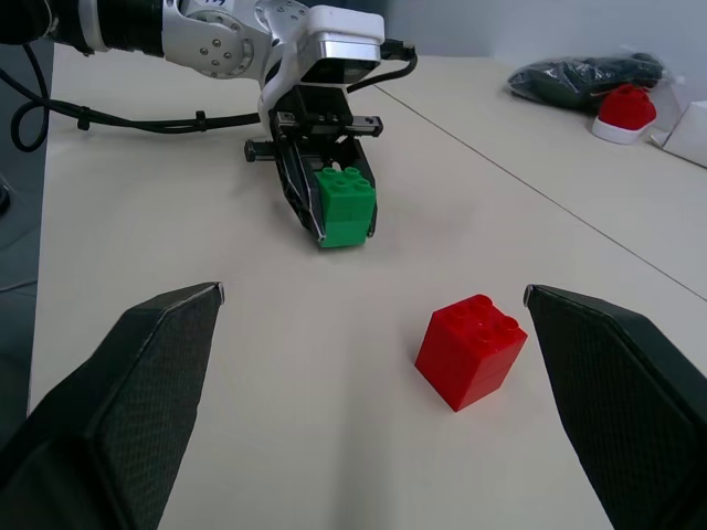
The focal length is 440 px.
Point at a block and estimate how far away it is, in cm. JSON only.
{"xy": [472, 342], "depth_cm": 18.0}
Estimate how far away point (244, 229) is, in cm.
28.1
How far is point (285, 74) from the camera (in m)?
0.277
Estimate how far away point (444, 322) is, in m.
0.188
